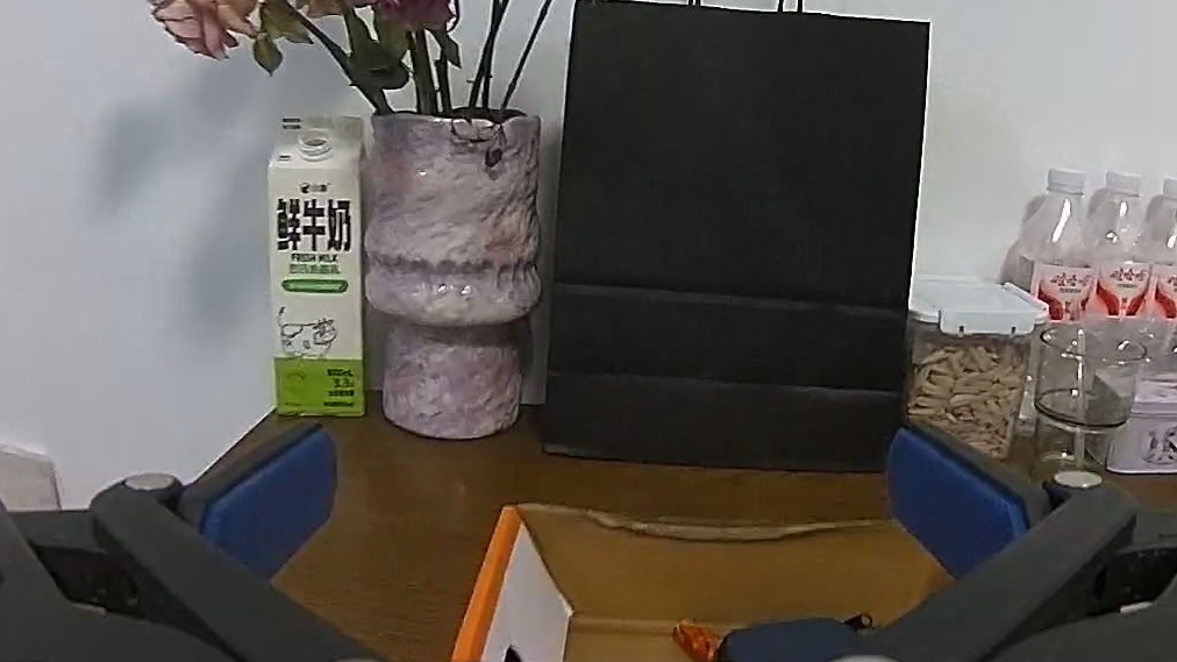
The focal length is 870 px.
If the photo were rotated 180 degrees, which side of the small orange wrapper at 692,641 would the seed jar at 963,367 be on, left or right? -> left
Which of the small orange wrapper at 692,641 or the seed jar at 963,367 could the wrist camera touch with a longer straight move? -> the seed jar
Should a gripper that must stay clear of the small orange wrapper at 692,641 avoid moving right from the seed jar at 963,367, as seen by the camera? -> no
Scanning this photo from top to bottom, which do you reach first, the seed jar at 963,367 or the small orange wrapper at 692,641? -> the seed jar
